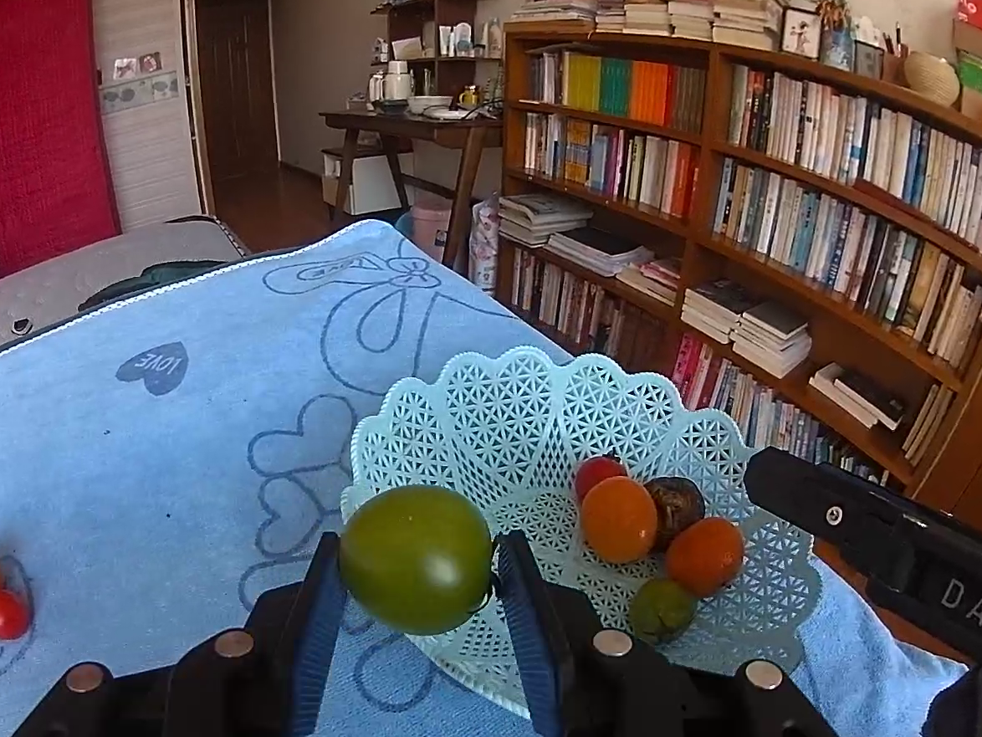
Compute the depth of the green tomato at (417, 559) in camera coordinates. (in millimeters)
Looks like 100 millimeters.
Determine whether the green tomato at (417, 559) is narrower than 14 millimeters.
no
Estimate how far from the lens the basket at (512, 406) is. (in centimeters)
That's 28 centimeters.
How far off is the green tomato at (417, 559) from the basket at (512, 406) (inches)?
I'd say 8 inches.
